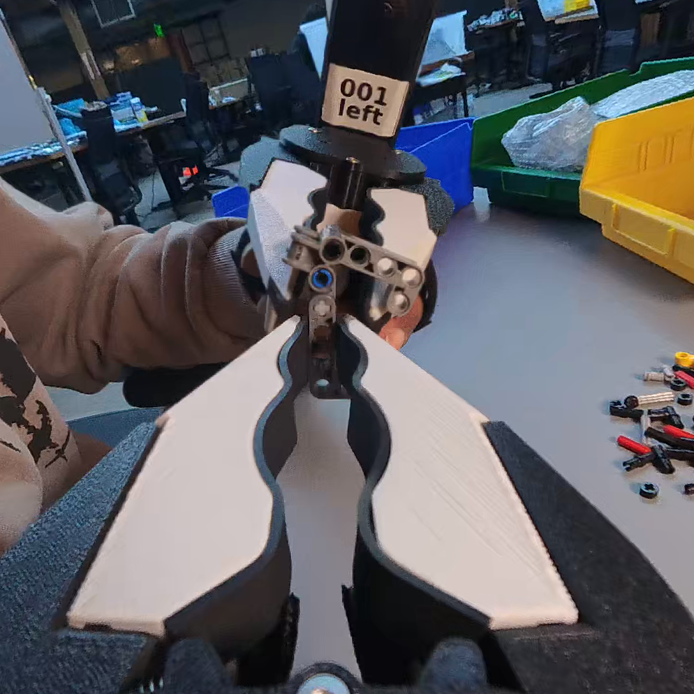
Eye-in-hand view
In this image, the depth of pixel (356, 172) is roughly 23.6 cm.
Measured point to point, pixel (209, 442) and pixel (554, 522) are 5.7 cm apart.
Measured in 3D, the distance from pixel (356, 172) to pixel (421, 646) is 20.5 cm.
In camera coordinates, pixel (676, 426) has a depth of 27.2 cm.
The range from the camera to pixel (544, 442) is 28.6 cm.
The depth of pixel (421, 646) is 7.0 cm.
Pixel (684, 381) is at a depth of 29.9 cm.
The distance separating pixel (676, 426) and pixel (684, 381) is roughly 4.0 cm.
